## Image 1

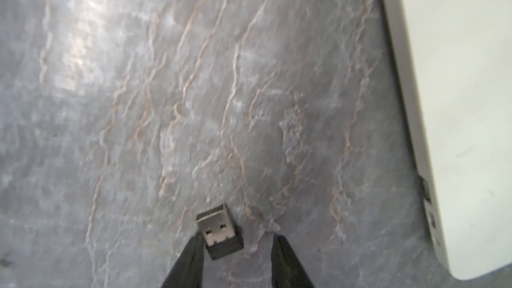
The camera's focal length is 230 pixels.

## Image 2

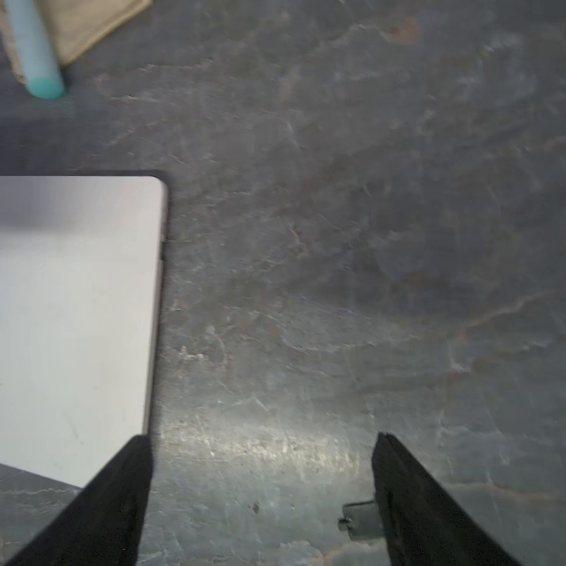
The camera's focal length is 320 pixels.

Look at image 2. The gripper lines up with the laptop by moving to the left.
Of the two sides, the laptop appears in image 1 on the right.
